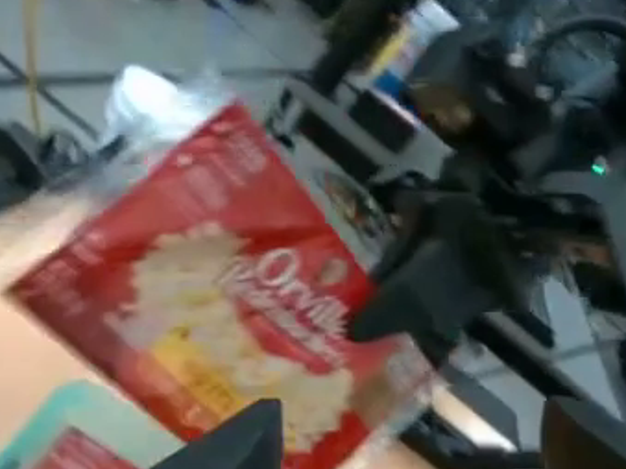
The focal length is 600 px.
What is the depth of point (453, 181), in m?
0.281
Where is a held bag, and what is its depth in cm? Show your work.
Location: (216, 311)
Opposite edges: (145, 409), (337, 235)
Size in pixels = √((337 − 145)² + (409 − 235)²) = 259 px
True size ≈ 10.3 cm
Depth = focal length × true size ÷ size in pixels = 600 × 10.3 ÷ 259 = 23.9 cm
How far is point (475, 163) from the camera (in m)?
0.274
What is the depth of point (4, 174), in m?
0.524
